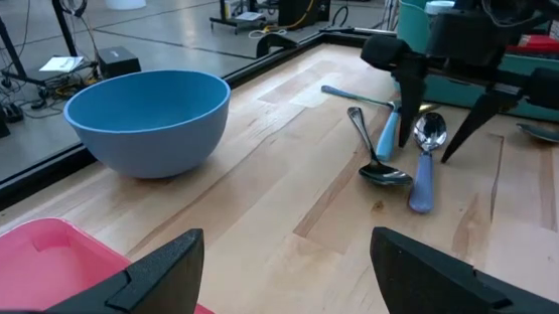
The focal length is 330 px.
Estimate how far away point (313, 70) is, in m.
0.567
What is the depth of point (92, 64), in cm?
311.1
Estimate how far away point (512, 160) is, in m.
0.332
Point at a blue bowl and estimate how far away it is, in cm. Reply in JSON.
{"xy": [152, 120], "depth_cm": 37.3}
